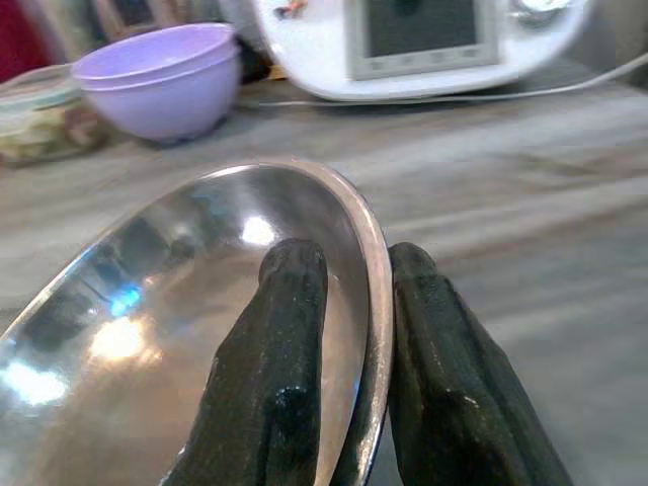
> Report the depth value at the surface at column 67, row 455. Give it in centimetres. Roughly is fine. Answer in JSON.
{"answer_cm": 14}
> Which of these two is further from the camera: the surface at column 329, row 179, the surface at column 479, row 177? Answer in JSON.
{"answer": "surface at column 479, row 177"}
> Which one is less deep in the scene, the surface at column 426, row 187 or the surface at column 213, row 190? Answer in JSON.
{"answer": "surface at column 213, row 190"}
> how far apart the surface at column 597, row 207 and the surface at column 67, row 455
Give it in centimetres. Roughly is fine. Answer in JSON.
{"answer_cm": 24}
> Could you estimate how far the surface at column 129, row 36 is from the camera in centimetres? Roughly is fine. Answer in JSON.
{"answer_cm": 41}
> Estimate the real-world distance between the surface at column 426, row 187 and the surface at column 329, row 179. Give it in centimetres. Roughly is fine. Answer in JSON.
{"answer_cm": 12}
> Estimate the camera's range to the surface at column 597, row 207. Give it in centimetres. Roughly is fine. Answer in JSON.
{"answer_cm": 19}
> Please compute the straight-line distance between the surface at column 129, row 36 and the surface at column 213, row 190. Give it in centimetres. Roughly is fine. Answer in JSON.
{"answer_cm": 34}
